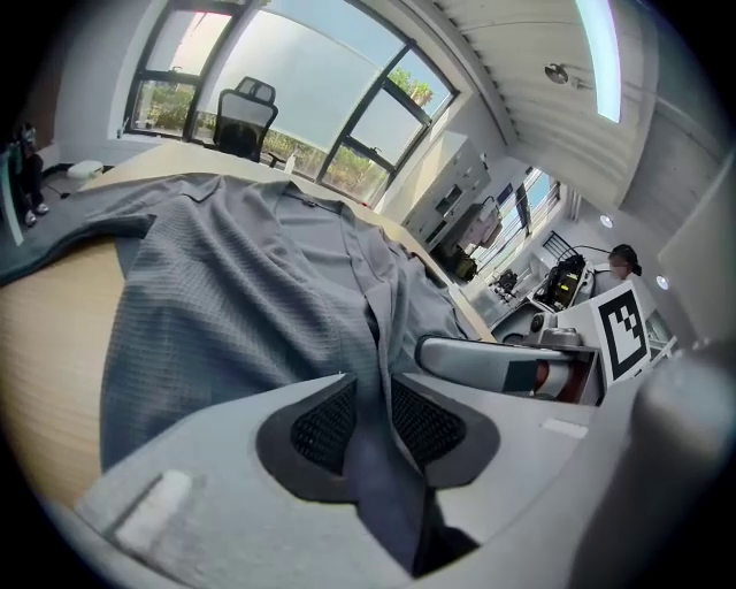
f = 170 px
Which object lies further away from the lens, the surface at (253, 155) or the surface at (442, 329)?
The surface at (253, 155).
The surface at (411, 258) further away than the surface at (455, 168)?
Nope.
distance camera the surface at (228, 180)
Roughly 0.236 meters.
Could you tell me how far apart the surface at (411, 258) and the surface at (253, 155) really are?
Roughly 1.670 meters.
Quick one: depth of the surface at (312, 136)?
Roughly 1.525 meters.
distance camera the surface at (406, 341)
Roughly 0.226 meters.
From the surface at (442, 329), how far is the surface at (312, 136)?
Roughly 2.336 meters.
